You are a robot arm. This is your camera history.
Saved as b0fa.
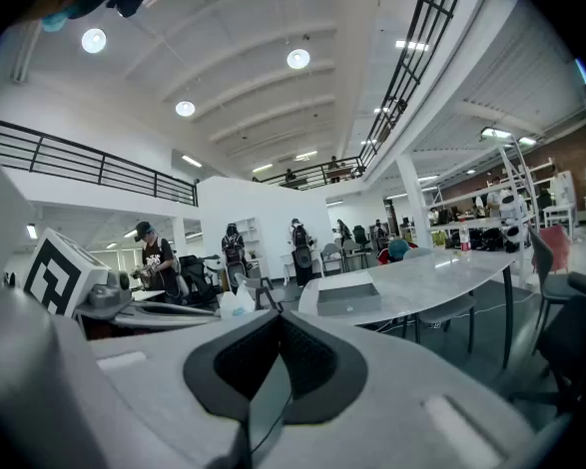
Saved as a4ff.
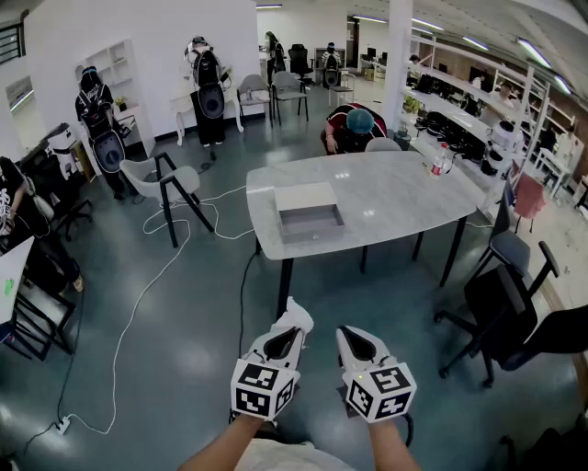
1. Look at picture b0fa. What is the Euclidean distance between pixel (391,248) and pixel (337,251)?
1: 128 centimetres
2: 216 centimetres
2: 216 centimetres
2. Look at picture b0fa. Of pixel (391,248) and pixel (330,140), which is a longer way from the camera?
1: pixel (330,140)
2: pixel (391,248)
1: pixel (330,140)
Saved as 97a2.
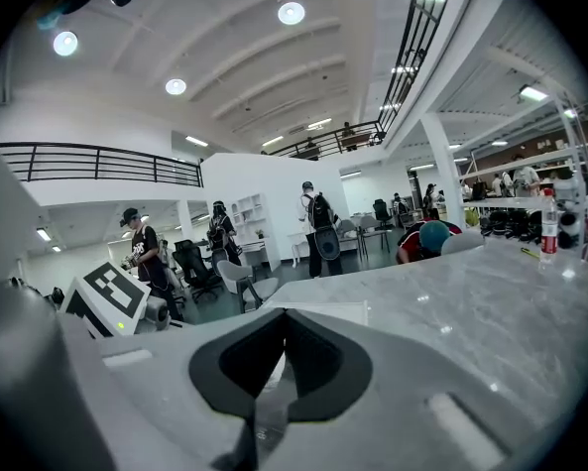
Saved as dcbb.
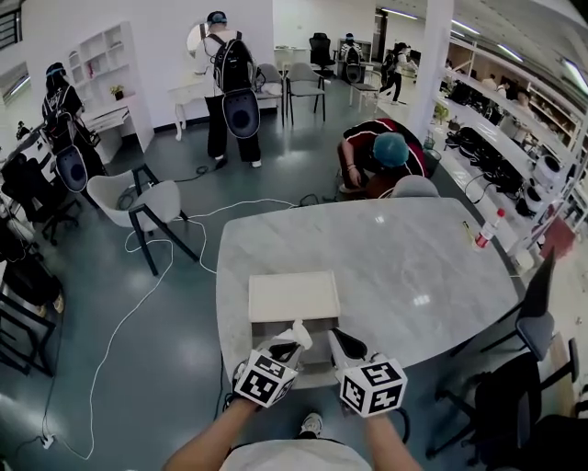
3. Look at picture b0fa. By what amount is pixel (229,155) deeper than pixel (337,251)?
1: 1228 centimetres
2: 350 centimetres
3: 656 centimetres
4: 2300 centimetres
2: 350 centimetres
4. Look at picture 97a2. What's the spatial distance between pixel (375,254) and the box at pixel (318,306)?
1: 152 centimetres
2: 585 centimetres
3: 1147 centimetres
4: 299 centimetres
4: 299 centimetres
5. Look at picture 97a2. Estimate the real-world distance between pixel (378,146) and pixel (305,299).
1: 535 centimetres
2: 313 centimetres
1: 535 centimetres
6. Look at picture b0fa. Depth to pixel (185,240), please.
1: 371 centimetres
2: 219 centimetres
1: 371 centimetres
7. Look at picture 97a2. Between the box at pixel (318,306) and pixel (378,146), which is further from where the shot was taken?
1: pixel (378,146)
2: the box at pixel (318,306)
1: pixel (378,146)
